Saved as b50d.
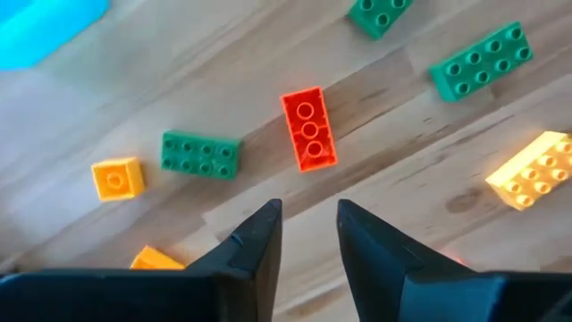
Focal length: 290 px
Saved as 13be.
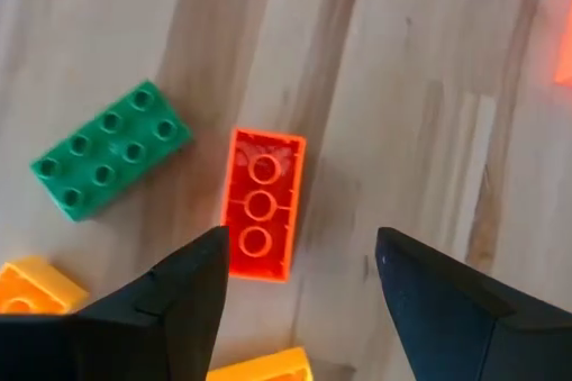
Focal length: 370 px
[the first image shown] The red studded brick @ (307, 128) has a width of 32 mm.
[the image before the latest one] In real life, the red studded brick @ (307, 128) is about 64 mm long.
